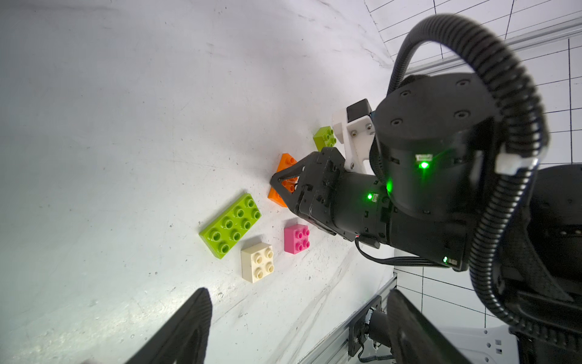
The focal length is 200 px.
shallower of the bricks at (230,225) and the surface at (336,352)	the bricks at (230,225)
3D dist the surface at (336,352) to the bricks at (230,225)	38.5 centimetres
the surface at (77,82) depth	13.4 centimetres
